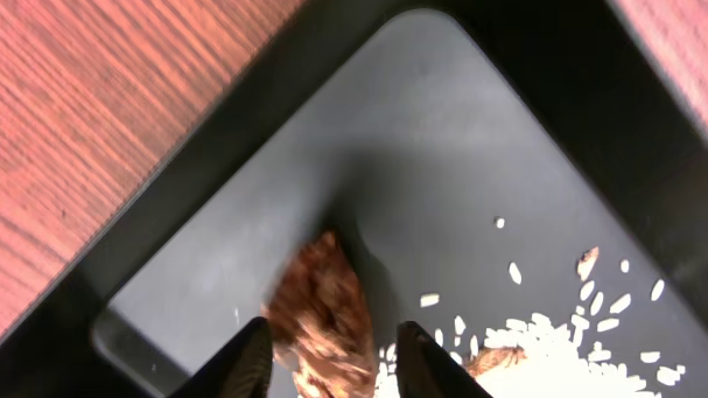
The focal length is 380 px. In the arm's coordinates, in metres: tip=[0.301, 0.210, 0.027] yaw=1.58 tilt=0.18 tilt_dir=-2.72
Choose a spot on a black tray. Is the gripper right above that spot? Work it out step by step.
Black tray: pixel (551, 37)
Where the gripper would land: (333, 334)
Offset right in the picture ≈ 0.055 m
Offset up in the picture ≈ 0.073 m
Picture right, in the arm's axes = (cos(yaw), sin(yaw)) = (cos(1.58), sin(1.58)) = (-0.009, 1.000)
Picture up, in the arm's axes = (-sin(yaw), cos(yaw)) = (-1.000, -0.009)
Move = offset right · picture right + offset up · picture up = 0.055 · (-0.009, 1.000) + 0.073 · (-1.000, -0.009) = (-0.073, 0.054) m
New position = tip + move = (0.301, 0.210) + (-0.073, 0.054) = (0.228, 0.264) m
Length of the move = √((-0.073)² + 0.054²) = 0.091 m
Lined up (within 0.02 m)? 0.091 ≥ 0.02, so no
